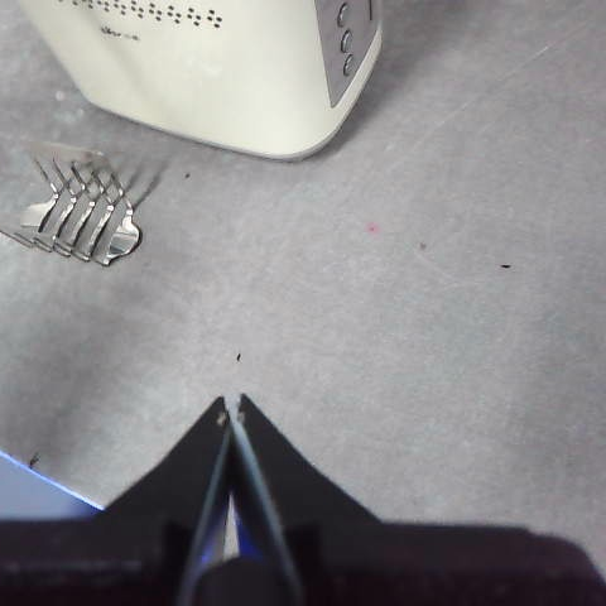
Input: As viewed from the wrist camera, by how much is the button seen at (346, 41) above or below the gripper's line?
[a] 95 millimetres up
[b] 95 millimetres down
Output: [a] 95 millimetres up
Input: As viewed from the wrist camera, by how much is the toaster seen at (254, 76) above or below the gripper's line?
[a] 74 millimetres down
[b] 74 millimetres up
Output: [b] 74 millimetres up
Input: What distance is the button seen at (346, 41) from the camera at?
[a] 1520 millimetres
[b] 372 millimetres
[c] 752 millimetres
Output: [b] 372 millimetres
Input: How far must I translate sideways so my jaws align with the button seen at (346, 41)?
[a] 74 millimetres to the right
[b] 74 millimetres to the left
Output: [a] 74 millimetres to the right
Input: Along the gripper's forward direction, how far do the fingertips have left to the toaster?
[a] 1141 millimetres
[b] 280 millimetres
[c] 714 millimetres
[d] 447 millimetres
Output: [b] 280 millimetres
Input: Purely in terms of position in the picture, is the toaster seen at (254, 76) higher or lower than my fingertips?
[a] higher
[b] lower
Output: [a] higher
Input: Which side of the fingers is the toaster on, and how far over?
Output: 14 millimetres to the right
